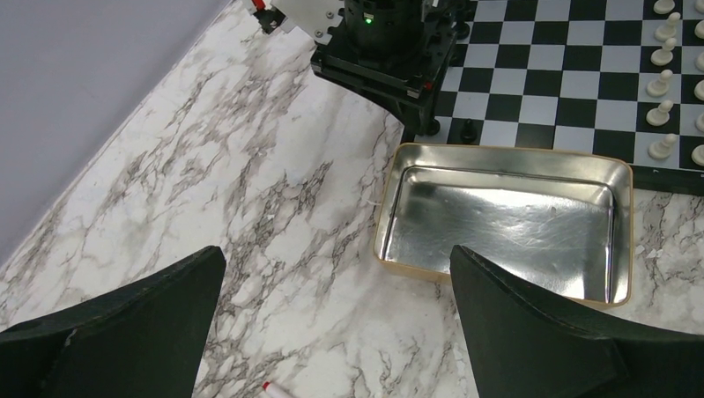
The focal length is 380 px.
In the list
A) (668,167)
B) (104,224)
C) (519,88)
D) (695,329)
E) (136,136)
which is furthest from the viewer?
(136,136)

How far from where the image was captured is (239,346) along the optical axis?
0.377 metres

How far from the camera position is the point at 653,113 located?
32.8 centimetres

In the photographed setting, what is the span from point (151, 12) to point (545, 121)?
0.536 metres

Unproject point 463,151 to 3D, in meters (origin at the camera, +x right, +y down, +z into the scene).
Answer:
(0.101, -0.042, 0.344)

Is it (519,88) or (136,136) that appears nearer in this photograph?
(519,88)

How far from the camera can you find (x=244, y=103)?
1.659 ft

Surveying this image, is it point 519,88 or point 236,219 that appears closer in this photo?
point 519,88

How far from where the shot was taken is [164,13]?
0.554 m

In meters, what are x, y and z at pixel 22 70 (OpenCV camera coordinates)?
(-0.396, -0.154, 0.458)

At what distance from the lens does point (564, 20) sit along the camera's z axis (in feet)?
1.294

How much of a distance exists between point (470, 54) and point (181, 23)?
434mm

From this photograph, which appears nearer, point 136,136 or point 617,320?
point 617,320

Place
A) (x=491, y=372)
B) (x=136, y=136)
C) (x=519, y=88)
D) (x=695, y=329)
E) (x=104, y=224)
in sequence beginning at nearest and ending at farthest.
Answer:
(x=491, y=372)
(x=695, y=329)
(x=519, y=88)
(x=104, y=224)
(x=136, y=136)

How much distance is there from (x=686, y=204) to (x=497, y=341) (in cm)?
32.1

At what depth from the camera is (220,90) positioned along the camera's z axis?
53.0 centimetres

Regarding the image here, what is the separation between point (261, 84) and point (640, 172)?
1.418ft

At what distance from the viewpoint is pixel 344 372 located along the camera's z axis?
339mm

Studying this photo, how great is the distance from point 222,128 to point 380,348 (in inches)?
13.36

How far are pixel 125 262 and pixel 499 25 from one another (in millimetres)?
513

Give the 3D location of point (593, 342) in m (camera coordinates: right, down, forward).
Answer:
(0.040, 0.024, 0.061)

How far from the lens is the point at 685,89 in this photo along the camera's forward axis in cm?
33.2

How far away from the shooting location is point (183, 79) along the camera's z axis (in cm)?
56.2
